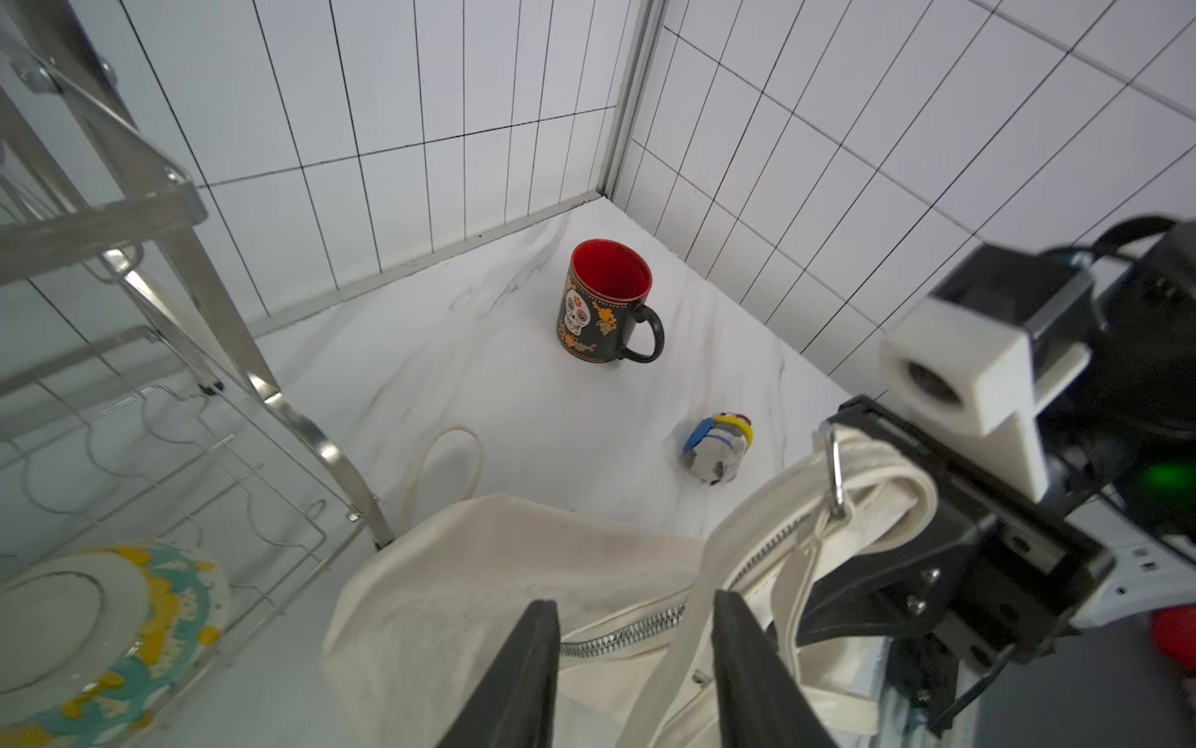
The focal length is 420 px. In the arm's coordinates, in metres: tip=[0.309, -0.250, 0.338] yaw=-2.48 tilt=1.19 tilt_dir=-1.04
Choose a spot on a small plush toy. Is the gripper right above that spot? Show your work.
Small plush toy: pixel (719, 447)
Spot straight below the gripper: (497, 714)
Error right in the image ≈ 0.201 m
Error up in the image ≈ 0.227 m
Image right, in the arm's axes = (cos(yaw), sin(yaw)) = (cos(-2.48), sin(-2.48)) = (-0.789, -0.614)
Image up, in the arm's axes = (-sin(yaw), cos(yaw)) = (0.614, -0.789)
Move = error right × image right + error up × image up = 0.201 × (-0.789, -0.614) + 0.227 × (0.614, -0.789) = (-0.019, -0.303) m
Goal = tip + move = (0.309, -0.250) + (-0.019, -0.303) = (0.290, -0.553) m
Distance to move = √((-0.019)² + (-0.303)²) = 0.304 m
Lined up (within 0.02 m)? 0.304 ≥ 0.02, so no
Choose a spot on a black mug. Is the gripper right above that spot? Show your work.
Black mug: pixel (604, 304)
Spot straight below the gripper: (497, 714)
Error right in the image ≈ 0.046 m
Error up in the image ≈ 0.336 m
Image right, in the arm's axes = (cos(yaw), sin(yaw)) = (cos(-2.48), sin(-2.48)) = (-0.789, -0.614)
Image up, in the arm's axes = (-sin(yaw), cos(yaw)) = (0.614, -0.789)
Move = error right × image right + error up × image up = 0.046 × (-0.789, -0.614) + 0.336 × (0.614, -0.789) = (0.170, -0.293) m
Goal = tip + move = (0.309, -0.250) + (0.170, -0.293) = (0.479, -0.543) m
Distance to move = √(0.170² + (-0.293)²) = 0.339 m
Lined up (within 0.02 m)? 0.339 ≥ 0.02, so no
